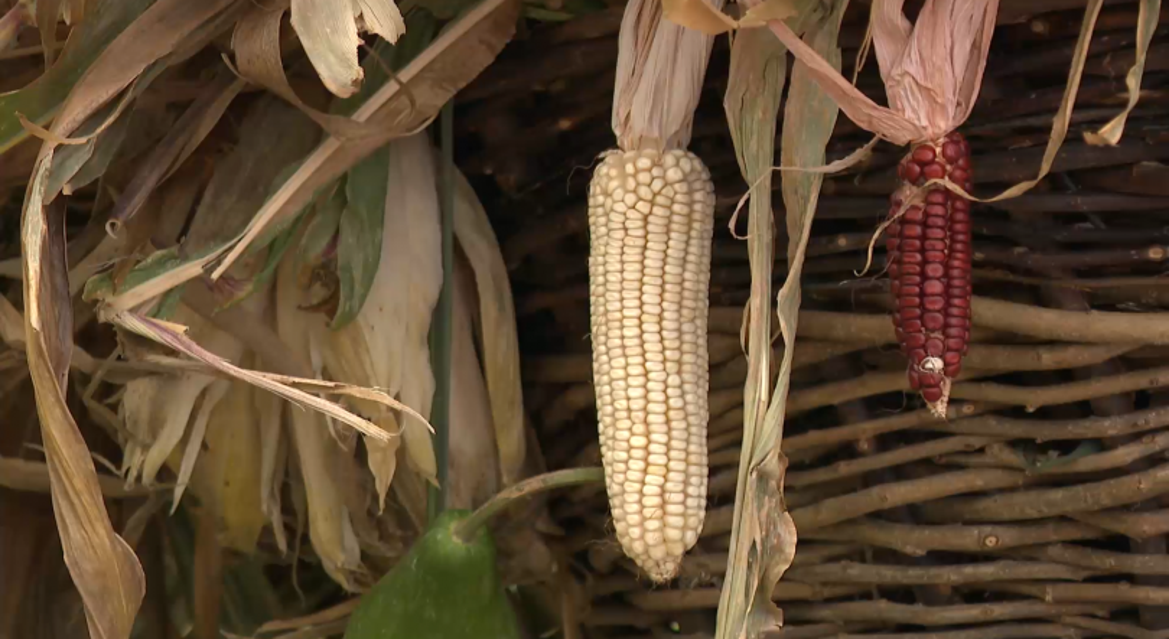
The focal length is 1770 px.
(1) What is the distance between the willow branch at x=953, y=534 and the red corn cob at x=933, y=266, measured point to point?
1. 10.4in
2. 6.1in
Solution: 2.
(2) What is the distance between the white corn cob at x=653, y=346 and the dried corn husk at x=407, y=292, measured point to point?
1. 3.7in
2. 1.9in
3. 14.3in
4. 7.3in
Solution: 4.
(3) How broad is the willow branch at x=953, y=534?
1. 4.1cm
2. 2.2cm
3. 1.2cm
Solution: 3.
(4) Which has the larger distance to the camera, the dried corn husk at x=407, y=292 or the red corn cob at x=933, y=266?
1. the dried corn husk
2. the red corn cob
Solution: 1.
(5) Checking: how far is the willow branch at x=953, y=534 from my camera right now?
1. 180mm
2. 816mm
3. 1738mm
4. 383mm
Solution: 2.
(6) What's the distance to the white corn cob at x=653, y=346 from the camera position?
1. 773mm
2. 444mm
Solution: 1.
